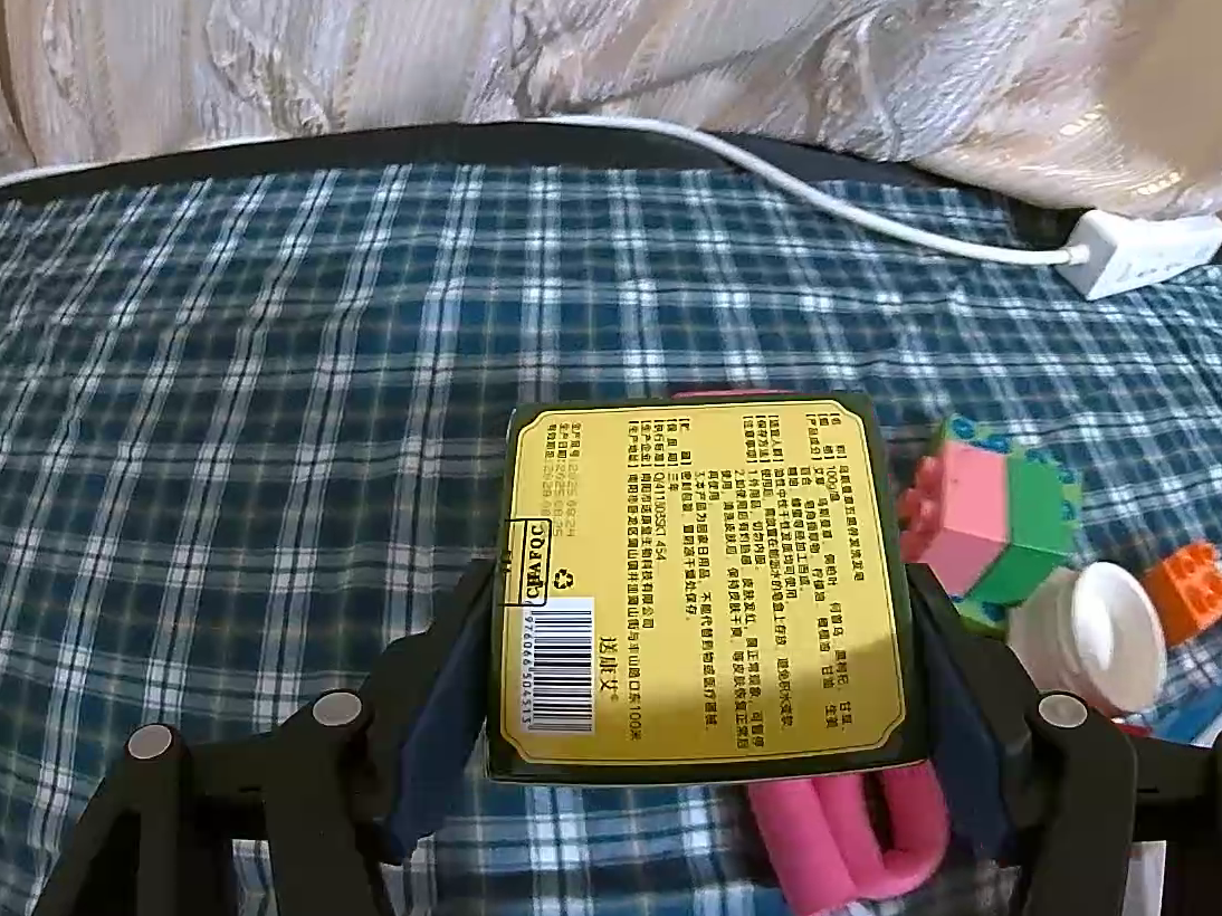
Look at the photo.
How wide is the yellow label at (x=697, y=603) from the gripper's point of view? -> 2.3 inches
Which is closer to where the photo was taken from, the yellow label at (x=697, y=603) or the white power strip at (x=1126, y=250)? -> The yellow label
